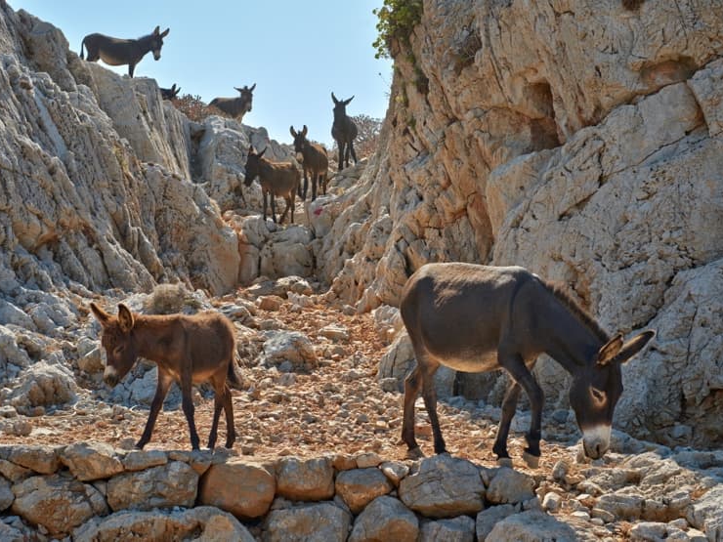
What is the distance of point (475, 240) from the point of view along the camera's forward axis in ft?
50.4

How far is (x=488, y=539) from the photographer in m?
6.82

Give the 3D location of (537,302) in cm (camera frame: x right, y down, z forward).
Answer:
(170, 30, 805)

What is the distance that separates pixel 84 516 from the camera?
7340 mm

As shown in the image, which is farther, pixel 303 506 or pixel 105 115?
pixel 105 115

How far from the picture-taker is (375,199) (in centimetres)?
2063

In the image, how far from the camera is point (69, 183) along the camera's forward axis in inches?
619

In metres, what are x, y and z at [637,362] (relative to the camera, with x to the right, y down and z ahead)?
(3.15, 1.05, 9.53)

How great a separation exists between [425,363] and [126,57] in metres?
27.1

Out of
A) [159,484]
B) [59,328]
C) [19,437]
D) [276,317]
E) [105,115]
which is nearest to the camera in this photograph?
[159,484]

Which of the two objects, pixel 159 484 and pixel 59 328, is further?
pixel 59 328

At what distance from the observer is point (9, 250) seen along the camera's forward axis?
1332 centimetres

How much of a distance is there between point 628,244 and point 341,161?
74.9 feet

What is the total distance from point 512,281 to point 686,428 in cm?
254

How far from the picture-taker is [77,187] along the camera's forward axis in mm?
16211

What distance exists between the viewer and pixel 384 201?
64.6 ft

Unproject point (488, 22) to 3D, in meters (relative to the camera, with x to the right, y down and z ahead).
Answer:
(2.15, -4.22, 14.18)

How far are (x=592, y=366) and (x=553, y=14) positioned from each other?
6.93m

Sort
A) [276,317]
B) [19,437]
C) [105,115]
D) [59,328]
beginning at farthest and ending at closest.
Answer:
1. [105,115]
2. [276,317]
3. [59,328]
4. [19,437]

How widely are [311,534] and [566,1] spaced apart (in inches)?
344

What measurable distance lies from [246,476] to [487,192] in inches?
310

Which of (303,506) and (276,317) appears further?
(276,317)

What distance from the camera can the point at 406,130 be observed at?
18046mm
